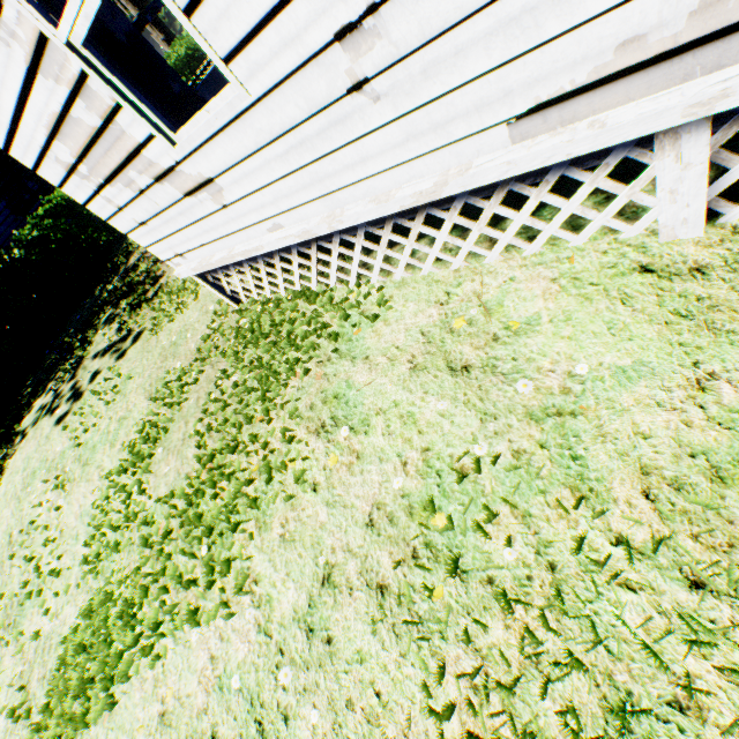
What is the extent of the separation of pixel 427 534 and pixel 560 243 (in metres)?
2.19

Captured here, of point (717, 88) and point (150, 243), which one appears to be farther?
point (150, 243)

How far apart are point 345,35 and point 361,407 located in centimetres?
229

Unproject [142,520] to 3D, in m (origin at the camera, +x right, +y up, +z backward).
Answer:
(-2.44, -1.62, -3.98)

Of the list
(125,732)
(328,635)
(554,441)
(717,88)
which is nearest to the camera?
(717,88)

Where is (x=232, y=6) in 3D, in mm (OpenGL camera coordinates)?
(-676, 1793, -1824)

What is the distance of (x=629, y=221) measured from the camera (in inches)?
95.1

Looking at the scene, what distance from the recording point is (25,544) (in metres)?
5.56

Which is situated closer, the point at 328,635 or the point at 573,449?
the point at 573,449

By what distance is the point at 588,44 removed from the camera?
152 cm

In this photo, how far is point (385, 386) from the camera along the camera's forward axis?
3.00 m

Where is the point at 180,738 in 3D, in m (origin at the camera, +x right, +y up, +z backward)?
(-1.22, -2.39, -2.40)

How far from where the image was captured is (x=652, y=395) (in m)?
1.88

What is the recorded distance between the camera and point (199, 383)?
4.95 m

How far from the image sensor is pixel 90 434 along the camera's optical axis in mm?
6289

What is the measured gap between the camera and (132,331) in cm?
793

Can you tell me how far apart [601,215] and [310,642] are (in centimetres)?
319

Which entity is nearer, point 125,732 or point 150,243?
point 125,732

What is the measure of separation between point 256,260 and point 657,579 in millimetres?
4194

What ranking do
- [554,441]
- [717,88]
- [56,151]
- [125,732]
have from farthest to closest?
1. [56,151]
2. [125,732]
3. [554,441]
4. [717,88]

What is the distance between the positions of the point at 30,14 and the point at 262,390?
301cm

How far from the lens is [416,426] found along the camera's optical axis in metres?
2.63

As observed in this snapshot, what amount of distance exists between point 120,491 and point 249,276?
312cm
